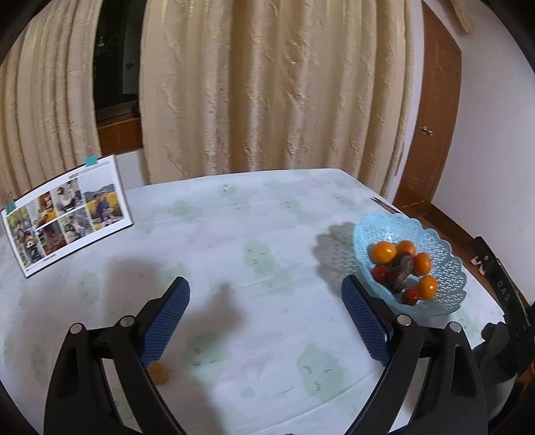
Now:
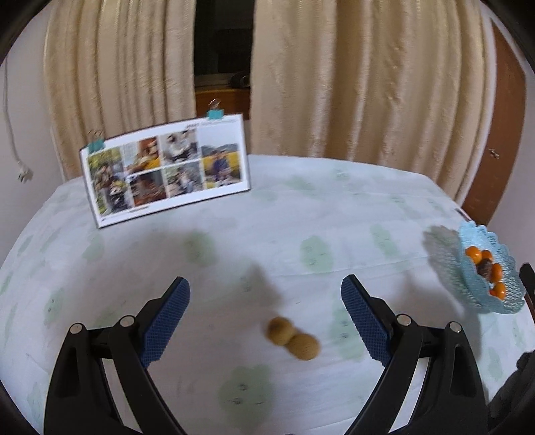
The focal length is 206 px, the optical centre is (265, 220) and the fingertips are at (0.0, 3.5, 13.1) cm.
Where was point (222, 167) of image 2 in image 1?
[104, 208]
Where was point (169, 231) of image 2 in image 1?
[68, 275]
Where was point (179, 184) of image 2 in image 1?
[74, 231]
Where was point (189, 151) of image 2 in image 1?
[75, 199]
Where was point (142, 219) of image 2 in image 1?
[52, 266]
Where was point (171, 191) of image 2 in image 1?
[69, 237]
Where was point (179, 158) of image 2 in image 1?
[68, 207]
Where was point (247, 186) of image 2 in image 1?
[129, 221]
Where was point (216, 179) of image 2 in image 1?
[102, 220]
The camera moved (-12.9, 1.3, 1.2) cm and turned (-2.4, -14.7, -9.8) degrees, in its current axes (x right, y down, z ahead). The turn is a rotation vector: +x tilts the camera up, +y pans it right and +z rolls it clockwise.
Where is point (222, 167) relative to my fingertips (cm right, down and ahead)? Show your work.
Same point in image 1: (104, 208)
Lens distortion: too large to triangulate
Depth by eye ~ 34.4 cm
Right of the camera ~ -7.5 cm
Down from the camera ~ -9.3 cm
Offset = (right, down, depth) - fingertips = (-7.5, -9.3, 34.4) - (0.0, 3.5, 13.1) = (-7.5, -12.8, 21.3) cm
Would closing now pinch that exact spot? no
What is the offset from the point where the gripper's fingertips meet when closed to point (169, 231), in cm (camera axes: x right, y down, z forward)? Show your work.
Same point in image 1: (68, 275)
Lens distortion: too large to triangulate
Depth by eye ~ 28.5 cm
Right of the camera ~ -14.5 cm
Down from the camera ~ 1.5 cm
Offset = (right, down, depth) - fingertips = (-14.5, 1.5, 28.5) - (0.0, 3.5, 13.1) = (-14.5, -2.0, 15.4) cm
Would closing now pinch that exact spot? no
